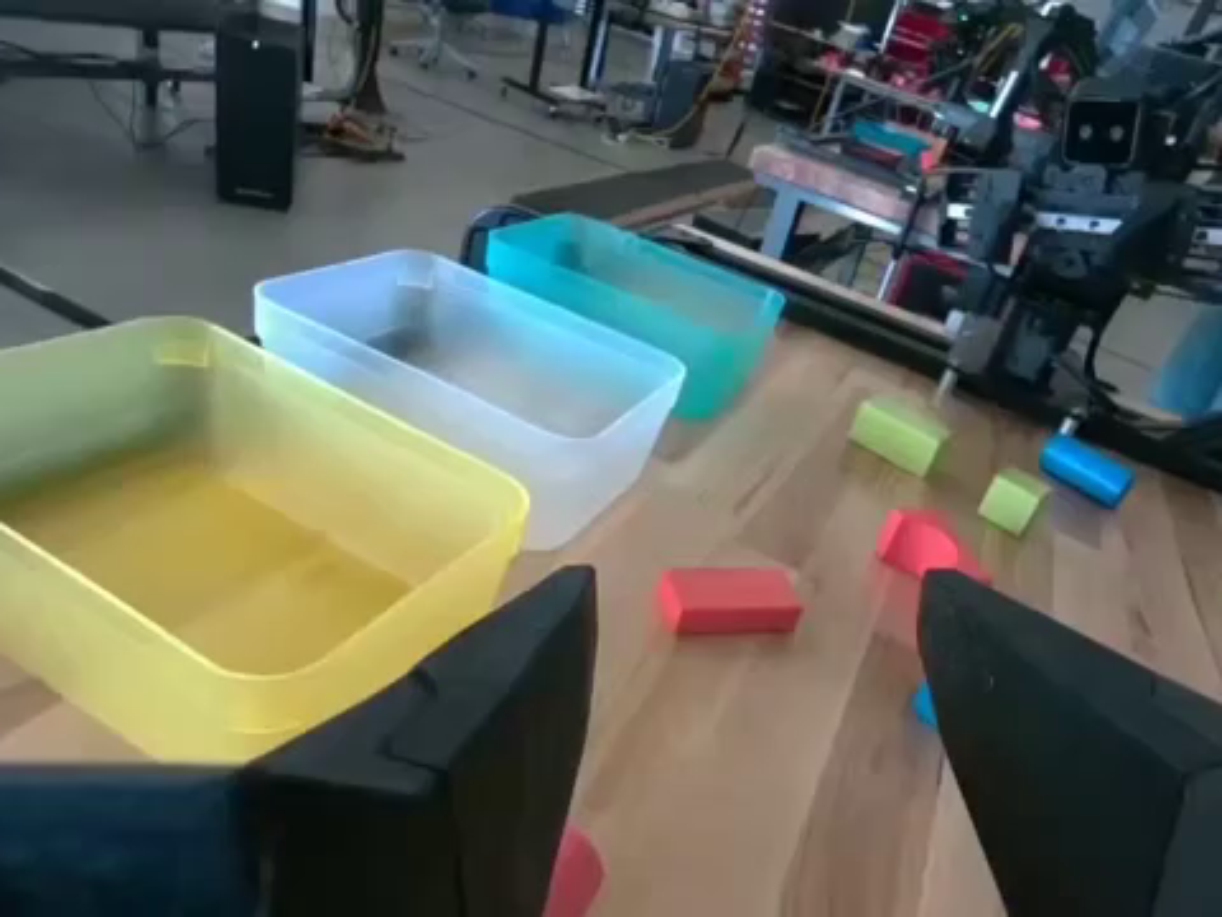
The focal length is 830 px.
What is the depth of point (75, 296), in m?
2.10
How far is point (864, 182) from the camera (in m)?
1.56
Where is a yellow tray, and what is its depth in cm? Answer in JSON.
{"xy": [210, 543], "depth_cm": 31.8}
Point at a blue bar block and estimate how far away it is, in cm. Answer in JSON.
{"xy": [1067, 459], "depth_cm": 59.8}
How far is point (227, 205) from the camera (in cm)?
292.1
